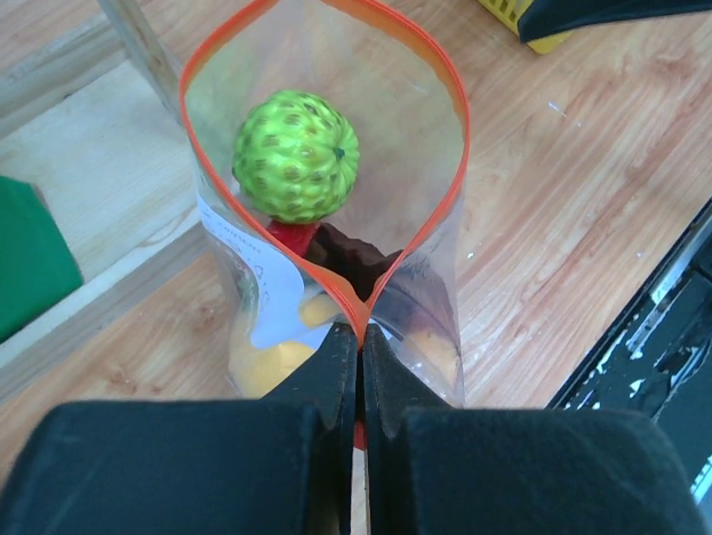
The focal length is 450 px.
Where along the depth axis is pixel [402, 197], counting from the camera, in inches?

approx. 17.2 inches

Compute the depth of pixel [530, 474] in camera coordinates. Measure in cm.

approx. 3.1 centimeters

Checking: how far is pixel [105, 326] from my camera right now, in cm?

approx. 40.0 centimeters

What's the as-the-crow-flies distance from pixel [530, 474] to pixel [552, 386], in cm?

approx. 40.5 centimeters

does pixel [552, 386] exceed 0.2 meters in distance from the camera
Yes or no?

yes

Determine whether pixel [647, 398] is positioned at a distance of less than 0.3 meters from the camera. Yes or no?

no

